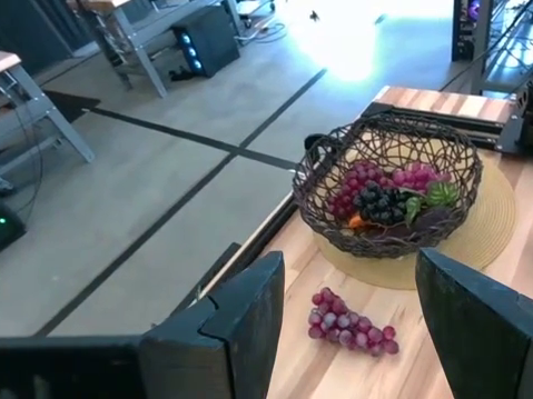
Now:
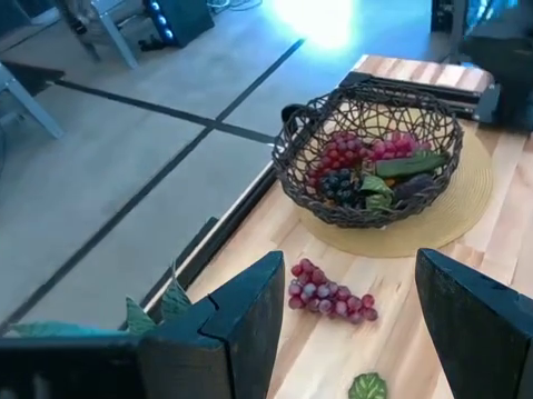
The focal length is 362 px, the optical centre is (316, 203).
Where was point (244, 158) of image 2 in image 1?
[267, 185]
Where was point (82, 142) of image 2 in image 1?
[112, 166]
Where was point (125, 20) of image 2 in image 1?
[158, 52]
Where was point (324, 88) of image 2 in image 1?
[346, 117]
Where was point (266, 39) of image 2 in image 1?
[289, 69]
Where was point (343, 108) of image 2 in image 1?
[365, 137]
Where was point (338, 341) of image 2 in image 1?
[358, 374]
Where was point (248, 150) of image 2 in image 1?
[271, 176]
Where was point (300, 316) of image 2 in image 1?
[320, 346]
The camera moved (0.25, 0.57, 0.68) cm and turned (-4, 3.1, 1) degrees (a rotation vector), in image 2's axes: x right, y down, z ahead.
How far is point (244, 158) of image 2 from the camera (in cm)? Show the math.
Match in image 1: (267, 185)
Lens distortion: small
Without the rotation = (267, 185) rotated by (4, -3.1, -1) degrees = (246, 160)
Disparity in x = 246 - 244 = 2 px, too small to triangulate
Depth ≈ 209.4 cm
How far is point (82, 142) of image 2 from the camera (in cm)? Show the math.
Match in image 1: (112, 166)
Lens distortion: small
Without the rotation = (112, 166) rotated by (4, -3.1, -1) degrees = (82, 142)
Disparity in x = 82 - 82 = 0 px, too small to triangulate
Depth ≈ 251.4 cm
